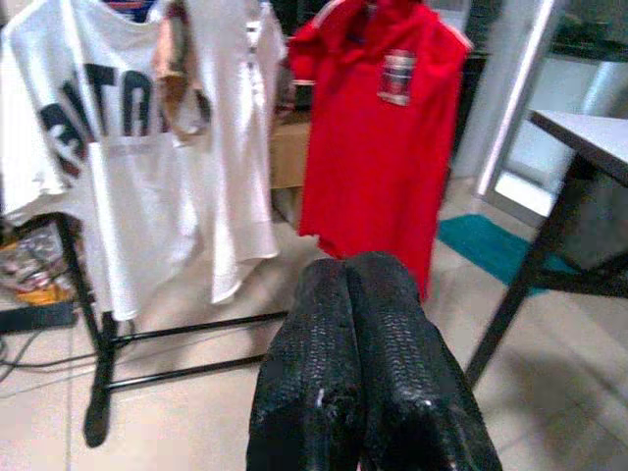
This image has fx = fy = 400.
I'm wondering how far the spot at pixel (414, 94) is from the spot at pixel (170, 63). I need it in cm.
39.7
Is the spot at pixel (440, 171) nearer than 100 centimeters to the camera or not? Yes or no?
Yes.
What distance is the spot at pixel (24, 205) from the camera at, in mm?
542
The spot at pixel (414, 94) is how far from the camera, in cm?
67.8
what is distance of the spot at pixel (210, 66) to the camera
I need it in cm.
59.9
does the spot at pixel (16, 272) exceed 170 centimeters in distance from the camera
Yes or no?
No.
